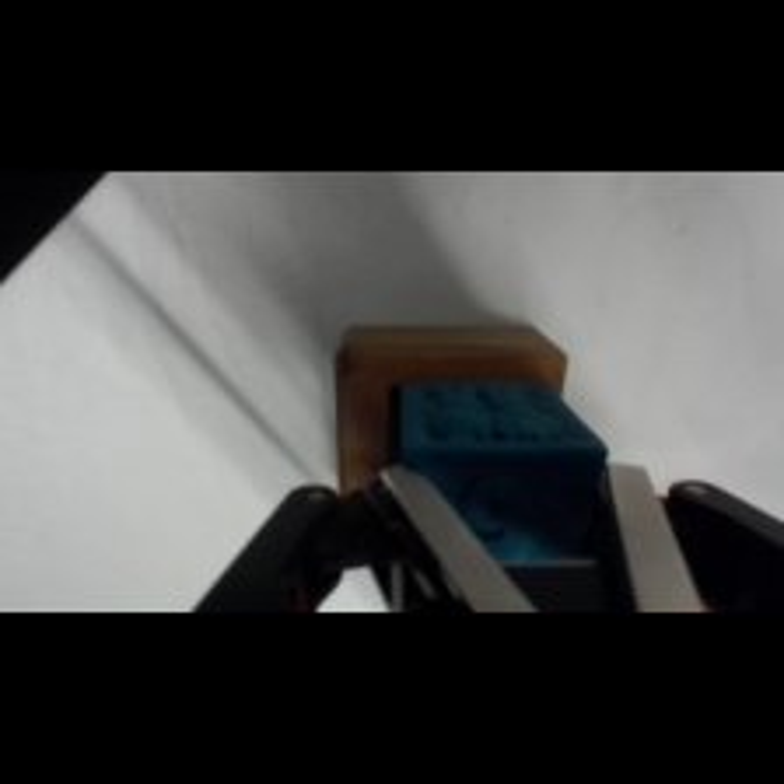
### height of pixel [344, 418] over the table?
Roughly 3.9 cm

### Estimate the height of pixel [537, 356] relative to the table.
Roughly 3.7 cm

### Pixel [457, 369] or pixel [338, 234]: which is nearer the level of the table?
Pixel [338, 234]

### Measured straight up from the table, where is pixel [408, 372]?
Roughly 3.9 cm

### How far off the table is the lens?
Roughly 18.9 cm

